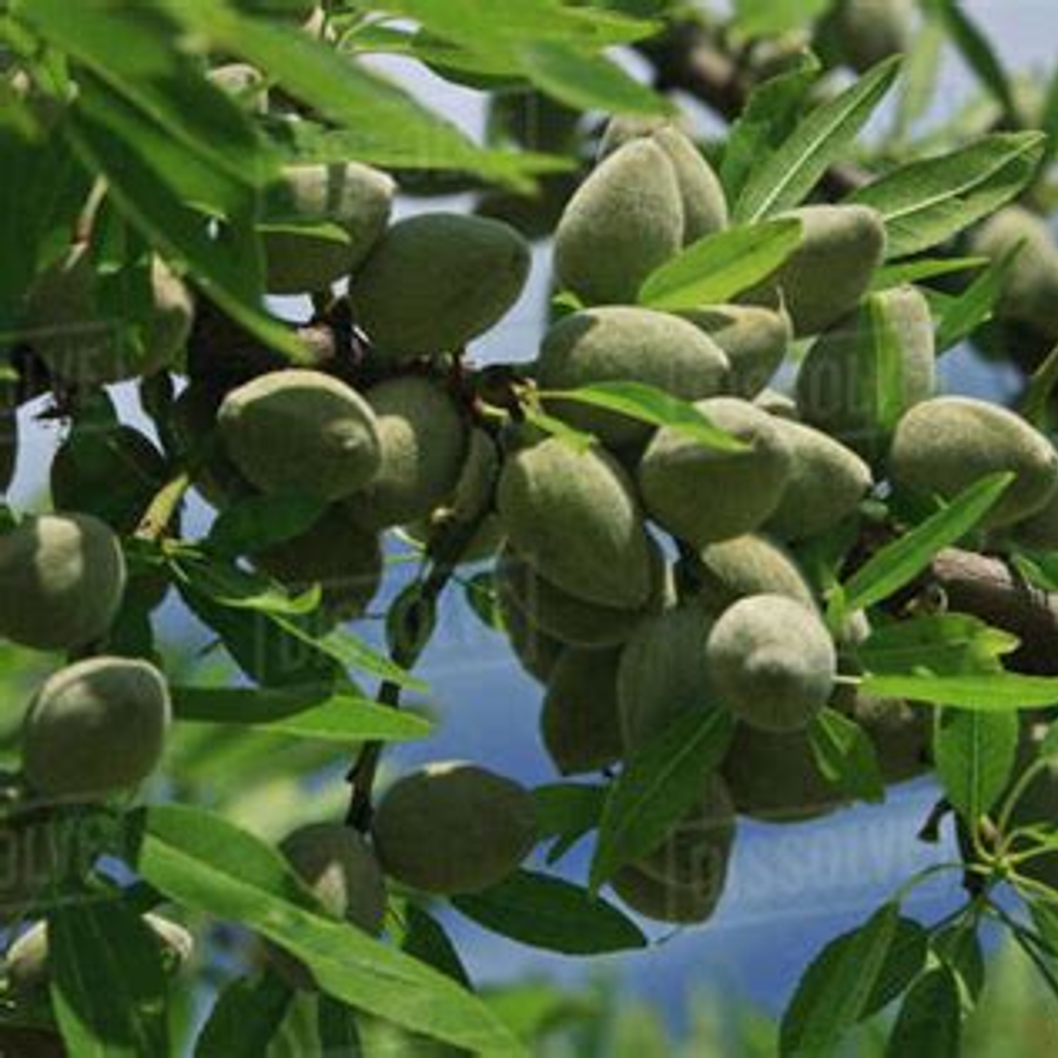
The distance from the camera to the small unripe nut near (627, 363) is 30 inches.
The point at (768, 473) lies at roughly 30 inches from the camera.
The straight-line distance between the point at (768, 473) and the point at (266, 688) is 4 inches.
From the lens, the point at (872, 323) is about 32 inches away.
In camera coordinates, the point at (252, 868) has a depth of 29 inches.
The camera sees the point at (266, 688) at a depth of 30 inches.
